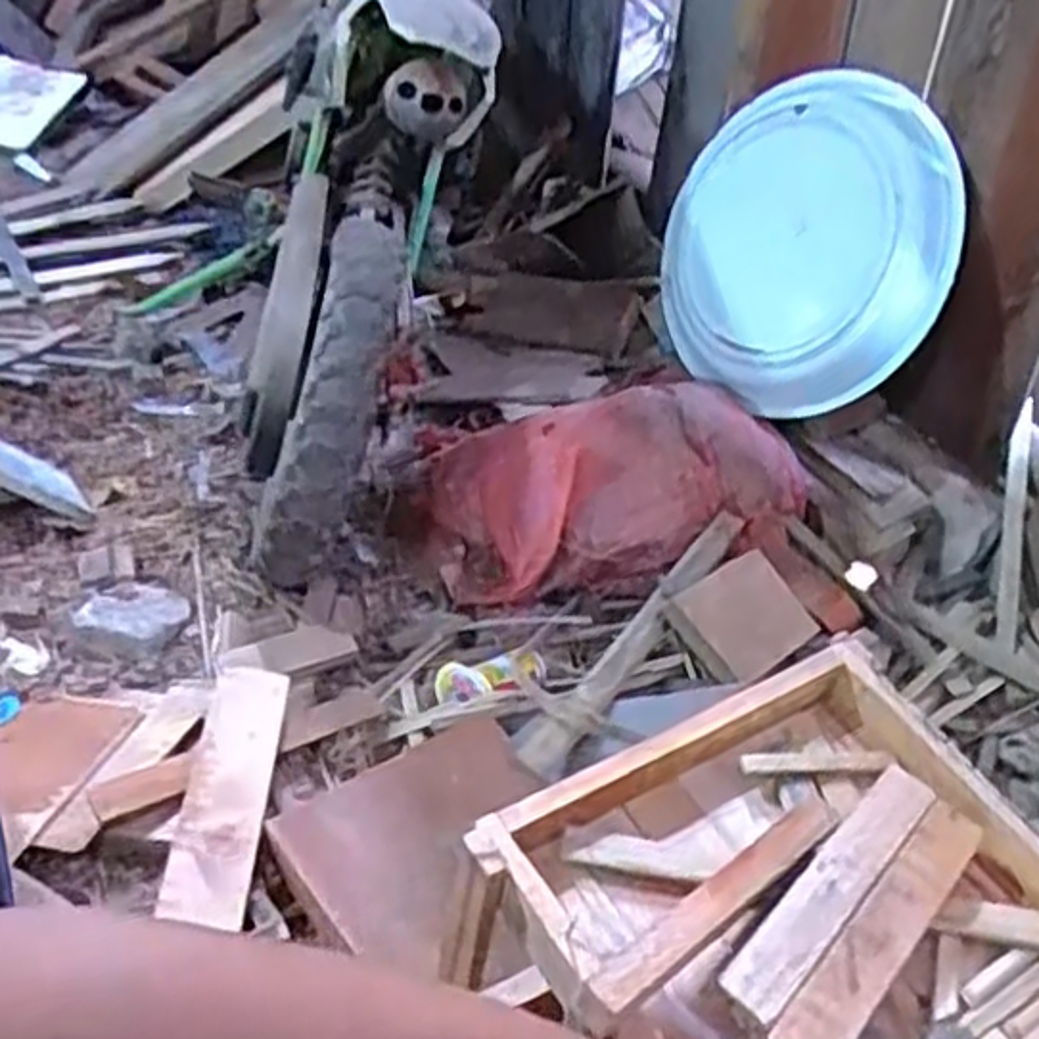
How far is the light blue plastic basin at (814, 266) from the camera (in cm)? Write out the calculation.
Endpoints: (814, 71), (814, 417)
Actual size ≈ 38.9 cm
Size in the image = 417 − 71 = 346 px
Focal length ≈ 1140 px
Distance from the camera = focal length × actual size / size in the image = 1140 × 38.9 / 346 = 128.2 cm
